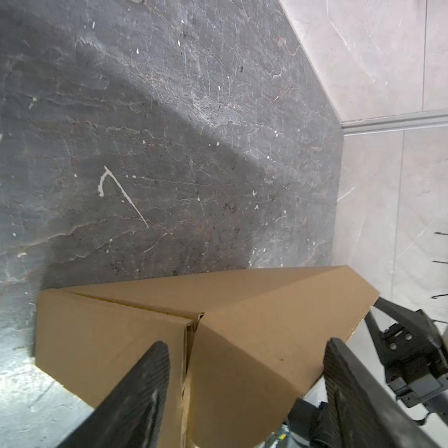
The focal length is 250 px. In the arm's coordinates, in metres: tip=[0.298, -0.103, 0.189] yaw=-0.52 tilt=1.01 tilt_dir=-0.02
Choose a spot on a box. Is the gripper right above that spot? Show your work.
Box: at (245, 325)
Where the gripper would land: (209, 342)
Offset right in the picture ≈ 0.019 m
Offset up in the picture ≈ 0.001 m
Picture right, in the arm's axes = (cos(yaw), sin(yaw)) = (cos(-0.52), sin(-0.52)) = (0.868, -0.497)
Picture up, in the arm's axes = (-sin(yaw), cos(yaw)) = (0.497, 0.868)
Move = offset right * picture right + offset up * picture up = 0.019 * (0.868, -0.497) + 0.001 * (0.497, 0.868) = (0.017, -0.009) m
New position = tip + move = (0.298, -0.103) + (0.017, -0.009) = (0.315, -0.112) m
Length of the move = sqrt(0.017^2 + (-0.009)^2) = 0.019 m
Lined up (within 0.02 m)? 0.019 < 0.02, so yes
